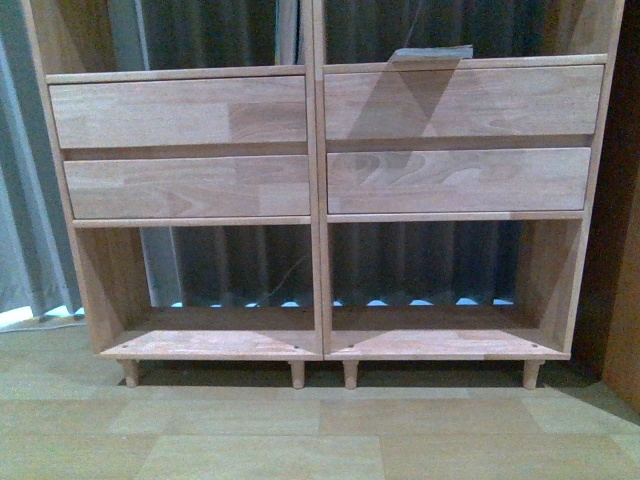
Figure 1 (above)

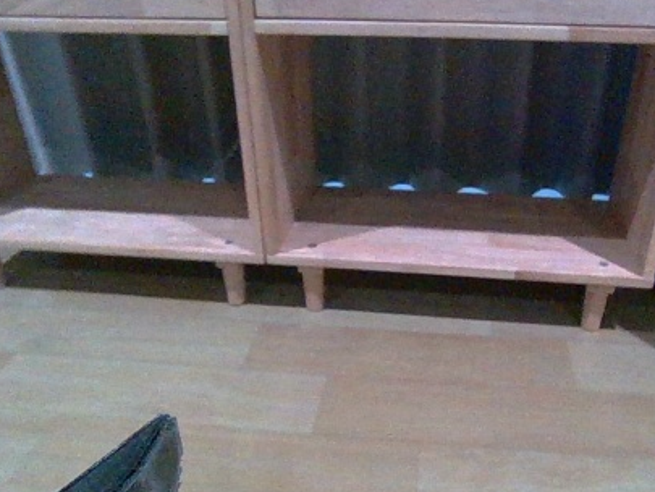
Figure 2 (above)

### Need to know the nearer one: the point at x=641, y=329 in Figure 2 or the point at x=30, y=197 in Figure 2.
point at x=641, y=329 in Figure 2

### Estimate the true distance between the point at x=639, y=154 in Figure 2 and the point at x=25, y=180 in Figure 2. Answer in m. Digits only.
1.157

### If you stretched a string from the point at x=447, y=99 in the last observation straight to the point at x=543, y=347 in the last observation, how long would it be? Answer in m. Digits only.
0.528

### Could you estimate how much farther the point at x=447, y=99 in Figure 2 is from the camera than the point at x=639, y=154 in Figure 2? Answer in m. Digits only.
0.253

